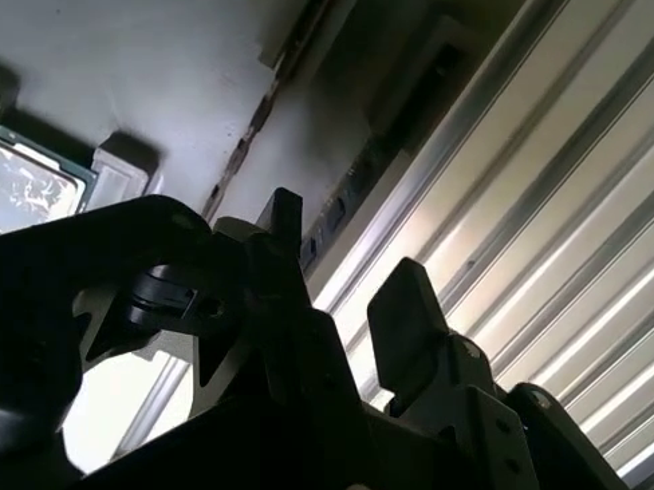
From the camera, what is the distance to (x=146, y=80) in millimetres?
164

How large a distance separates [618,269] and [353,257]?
0.343 ft

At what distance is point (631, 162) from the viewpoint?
7.36 inches

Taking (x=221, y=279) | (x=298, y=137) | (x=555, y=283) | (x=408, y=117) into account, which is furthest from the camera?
(x=555, y=283)

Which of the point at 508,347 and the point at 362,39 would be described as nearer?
the point at 362,39

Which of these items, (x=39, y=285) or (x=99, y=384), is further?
(x=99, y=384)

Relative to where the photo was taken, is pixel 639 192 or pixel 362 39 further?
pixel 639 192

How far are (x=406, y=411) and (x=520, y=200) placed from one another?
0.351ft

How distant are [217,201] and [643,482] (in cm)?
25.5

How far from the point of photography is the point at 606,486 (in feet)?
0.281

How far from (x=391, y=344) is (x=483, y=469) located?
0.058 m

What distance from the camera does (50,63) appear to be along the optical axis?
161 mm

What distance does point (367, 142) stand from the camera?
17.3 centimetres

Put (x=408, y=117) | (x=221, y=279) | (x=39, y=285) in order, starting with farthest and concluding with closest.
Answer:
(x=408, y=117)
(x=221, y=279)
(x=39, y=285)

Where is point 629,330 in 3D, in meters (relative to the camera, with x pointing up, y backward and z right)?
(-0.036, -0.221, 0.127)

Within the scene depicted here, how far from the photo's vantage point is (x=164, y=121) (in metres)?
0.170

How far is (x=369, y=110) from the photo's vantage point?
0.170m

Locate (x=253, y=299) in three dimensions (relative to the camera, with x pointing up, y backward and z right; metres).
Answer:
(-0.011, -0.102, -0.014)

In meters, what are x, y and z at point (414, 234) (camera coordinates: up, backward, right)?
(0.004, -0.198, 0.033)

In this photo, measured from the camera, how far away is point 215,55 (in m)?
0.161

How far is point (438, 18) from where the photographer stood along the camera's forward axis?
0.519ft

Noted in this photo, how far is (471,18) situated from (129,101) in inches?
4.22

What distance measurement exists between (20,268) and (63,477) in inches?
1.27
